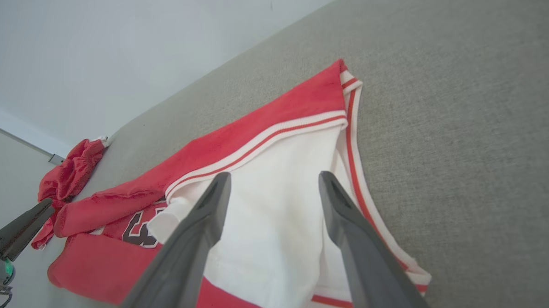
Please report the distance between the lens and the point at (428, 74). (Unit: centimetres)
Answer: roughly 15.1 cm
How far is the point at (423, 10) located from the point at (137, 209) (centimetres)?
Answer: roughly 34.7 cm
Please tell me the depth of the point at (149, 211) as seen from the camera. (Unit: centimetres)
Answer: roughly 24.9 cm
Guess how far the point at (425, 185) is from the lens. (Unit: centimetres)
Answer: roughly 11.9 cm
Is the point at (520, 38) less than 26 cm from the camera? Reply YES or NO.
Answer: YES
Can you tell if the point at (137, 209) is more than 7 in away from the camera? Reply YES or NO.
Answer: YES
